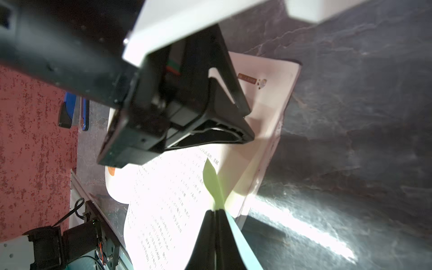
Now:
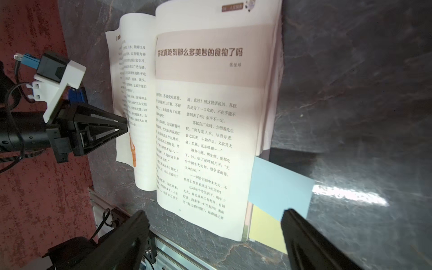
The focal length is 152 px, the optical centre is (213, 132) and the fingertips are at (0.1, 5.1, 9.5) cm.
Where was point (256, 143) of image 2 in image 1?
[237, 207]
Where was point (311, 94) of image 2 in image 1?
[299, 176]
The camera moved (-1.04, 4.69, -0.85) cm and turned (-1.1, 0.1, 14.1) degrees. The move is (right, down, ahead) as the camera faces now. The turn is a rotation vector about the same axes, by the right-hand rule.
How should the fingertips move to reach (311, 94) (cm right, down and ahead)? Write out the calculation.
In image 1: (299, 176)
Lens distortion: small, but non-square pixels can throw off triangulation
Depth ≈ 13.9 cm
Right of the camera ≈ 9.0 cm
Down from the camera ≈ -3.3 cm
Offset = (right, down, depth) - fingertips = (9.0, -3.3, 13.9) - (0.1, 5.1, 9.5) = (8.9, -8.4, 4.4) cm
Between the fingers? no
